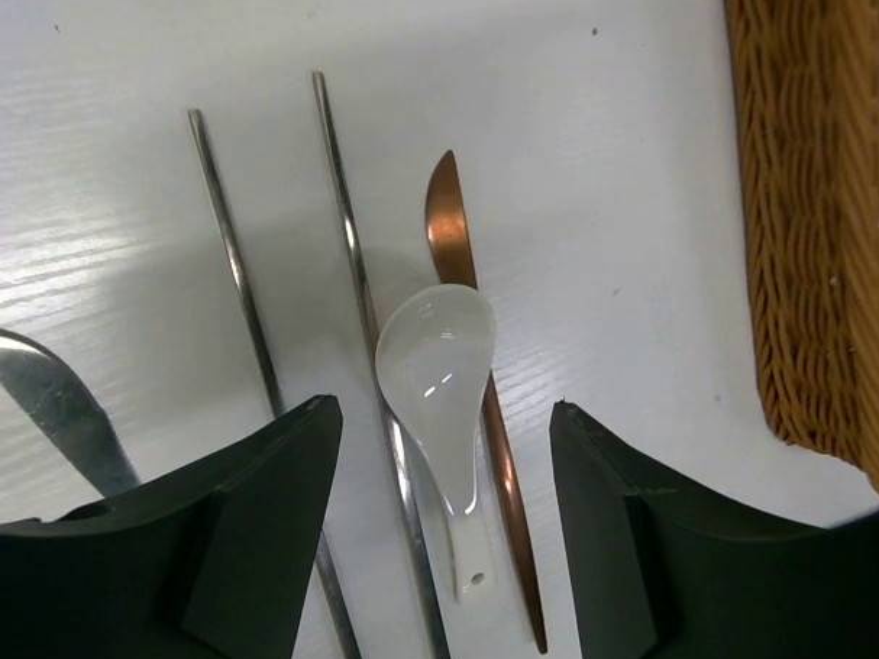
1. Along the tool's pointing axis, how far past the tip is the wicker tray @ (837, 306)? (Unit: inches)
2.9
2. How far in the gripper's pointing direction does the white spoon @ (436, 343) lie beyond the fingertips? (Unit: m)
0.036
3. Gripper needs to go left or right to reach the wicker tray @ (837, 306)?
right
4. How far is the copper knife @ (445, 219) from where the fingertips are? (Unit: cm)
7.7
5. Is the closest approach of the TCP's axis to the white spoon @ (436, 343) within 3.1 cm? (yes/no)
Yes.
